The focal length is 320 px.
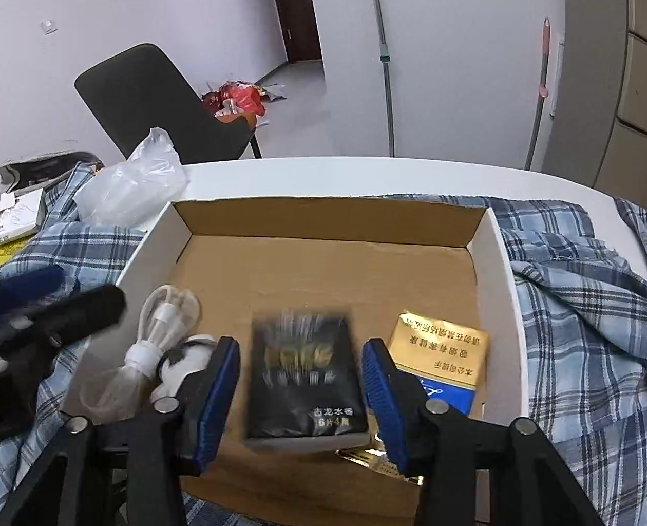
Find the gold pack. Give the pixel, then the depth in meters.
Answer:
(440, 358), 0.150 meters

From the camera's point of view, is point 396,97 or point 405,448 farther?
point 396,97

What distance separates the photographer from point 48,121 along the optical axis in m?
0.98

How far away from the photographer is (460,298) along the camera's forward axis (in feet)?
0.63

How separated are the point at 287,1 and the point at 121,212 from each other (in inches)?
154.03

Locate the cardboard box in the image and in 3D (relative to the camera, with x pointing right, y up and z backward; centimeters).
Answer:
(499, 250), at (10.2, 0.7, -16.3)

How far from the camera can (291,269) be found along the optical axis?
22.0cm

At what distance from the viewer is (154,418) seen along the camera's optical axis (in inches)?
2.59

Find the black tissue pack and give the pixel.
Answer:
(304, 378)

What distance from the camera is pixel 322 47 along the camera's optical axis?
1.01 metres

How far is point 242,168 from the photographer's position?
1.125ft

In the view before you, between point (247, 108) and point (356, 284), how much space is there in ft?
7.23

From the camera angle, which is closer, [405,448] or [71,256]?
[405,448]

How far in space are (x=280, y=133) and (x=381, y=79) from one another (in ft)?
3.80

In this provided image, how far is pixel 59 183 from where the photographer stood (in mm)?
333

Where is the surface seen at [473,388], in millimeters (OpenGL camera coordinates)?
(75, -61, -135)

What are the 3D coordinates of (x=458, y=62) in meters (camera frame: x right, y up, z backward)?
(0.505, 0.720, -0.900)

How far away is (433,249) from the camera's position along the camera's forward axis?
8.57 inches

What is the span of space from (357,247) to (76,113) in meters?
1.77

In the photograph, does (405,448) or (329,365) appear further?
(329,365)
